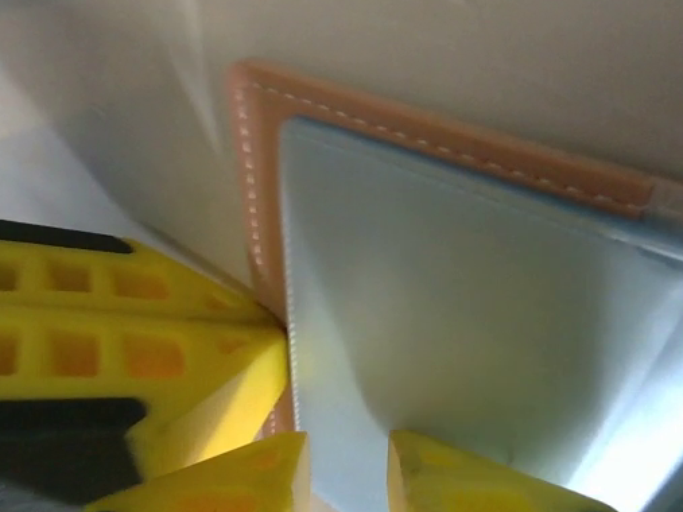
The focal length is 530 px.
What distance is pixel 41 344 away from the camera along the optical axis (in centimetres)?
8.1

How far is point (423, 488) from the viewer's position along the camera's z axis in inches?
2.70

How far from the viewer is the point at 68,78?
112 millimetres

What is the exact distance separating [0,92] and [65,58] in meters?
0.04

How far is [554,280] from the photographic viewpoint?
6.1 cm

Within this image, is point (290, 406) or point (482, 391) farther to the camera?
point (290, 406)

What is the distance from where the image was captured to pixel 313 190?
79mm

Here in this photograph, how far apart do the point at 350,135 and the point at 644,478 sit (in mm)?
58

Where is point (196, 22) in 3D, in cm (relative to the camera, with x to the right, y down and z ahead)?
(-2.3, -3.6, 8.2)

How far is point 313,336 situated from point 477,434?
3.3 centimetres

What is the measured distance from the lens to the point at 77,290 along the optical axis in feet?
0.33

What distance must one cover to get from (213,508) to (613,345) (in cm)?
5.3

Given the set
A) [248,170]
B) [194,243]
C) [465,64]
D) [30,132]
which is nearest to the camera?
[465,64]

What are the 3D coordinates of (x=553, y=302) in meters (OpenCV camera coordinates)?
(0.025, 0.006, 0.062)

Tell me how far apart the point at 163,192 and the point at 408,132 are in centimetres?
6.4

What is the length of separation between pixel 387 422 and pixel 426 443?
12mm

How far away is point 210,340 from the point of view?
95 millimetres

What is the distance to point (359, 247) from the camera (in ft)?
0.26

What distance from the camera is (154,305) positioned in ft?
0.32

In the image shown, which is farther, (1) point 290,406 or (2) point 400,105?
(1) point 290,406

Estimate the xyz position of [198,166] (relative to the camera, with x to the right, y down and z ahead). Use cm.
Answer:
(-2.7, -1.7, 10.0)

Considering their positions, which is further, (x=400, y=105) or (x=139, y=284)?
(x=139, y=284)

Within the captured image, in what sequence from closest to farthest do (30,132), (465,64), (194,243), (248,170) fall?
1. (465,64)
2. (248,170)
3. (194,243)
4. (30,132)
